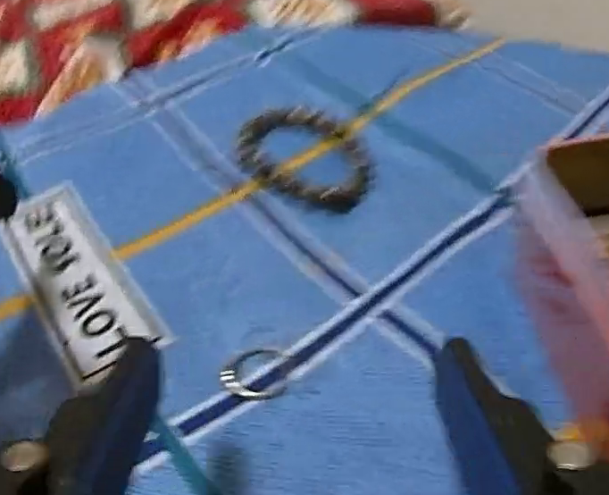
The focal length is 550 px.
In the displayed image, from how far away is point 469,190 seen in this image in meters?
0.21

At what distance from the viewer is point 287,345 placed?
171mm

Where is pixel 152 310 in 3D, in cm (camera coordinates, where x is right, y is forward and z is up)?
(-5.2, 18.3, -2.2)

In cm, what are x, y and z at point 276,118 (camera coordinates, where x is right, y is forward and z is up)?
(-1.3, 25.0, 6.0)

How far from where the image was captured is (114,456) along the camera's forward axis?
84 millimetres

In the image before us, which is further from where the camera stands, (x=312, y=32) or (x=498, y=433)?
(x=312, y=32)

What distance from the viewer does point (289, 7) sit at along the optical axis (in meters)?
0.40

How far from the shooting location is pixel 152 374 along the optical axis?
0.11 m

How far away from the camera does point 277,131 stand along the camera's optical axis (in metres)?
0.25

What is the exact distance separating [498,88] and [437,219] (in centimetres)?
9.7

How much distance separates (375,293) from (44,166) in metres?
0.15

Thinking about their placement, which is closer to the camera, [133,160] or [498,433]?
[498,433]

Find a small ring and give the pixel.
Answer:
(255,373)

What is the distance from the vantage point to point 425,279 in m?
0.19

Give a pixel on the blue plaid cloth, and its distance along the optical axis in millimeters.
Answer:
(352, 252), 197 millimeters

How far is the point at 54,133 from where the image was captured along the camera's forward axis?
24.1 cm

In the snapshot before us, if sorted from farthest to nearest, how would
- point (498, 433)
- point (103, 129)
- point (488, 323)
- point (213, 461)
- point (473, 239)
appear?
point (103, 129) → point (473, 239) → point (488, 323) → point (213, 461) → point (498, 433)

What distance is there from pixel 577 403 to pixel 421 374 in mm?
48

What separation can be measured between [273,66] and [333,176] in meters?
0.09
